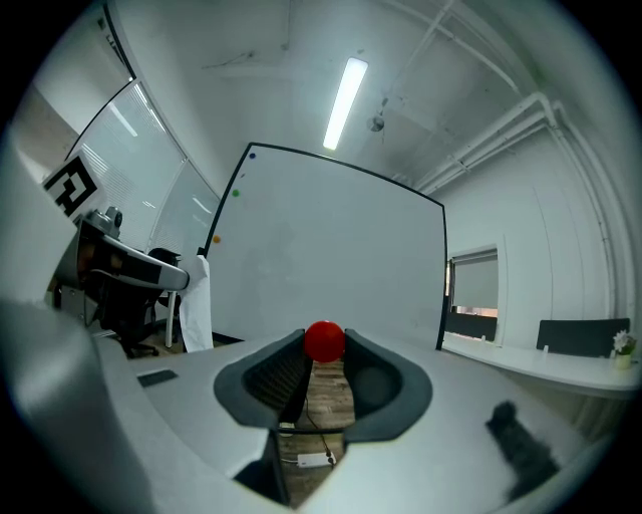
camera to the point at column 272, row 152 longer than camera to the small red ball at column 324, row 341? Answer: yes
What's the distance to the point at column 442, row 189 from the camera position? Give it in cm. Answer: approximately 198.7 cm
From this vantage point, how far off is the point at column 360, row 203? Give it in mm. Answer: approximately 677 mm
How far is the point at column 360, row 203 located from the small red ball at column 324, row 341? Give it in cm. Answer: approximately 67.5 cm
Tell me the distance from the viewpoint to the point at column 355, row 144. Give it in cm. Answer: approximately 230.6 cm
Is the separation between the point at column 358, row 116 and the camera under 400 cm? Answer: yes
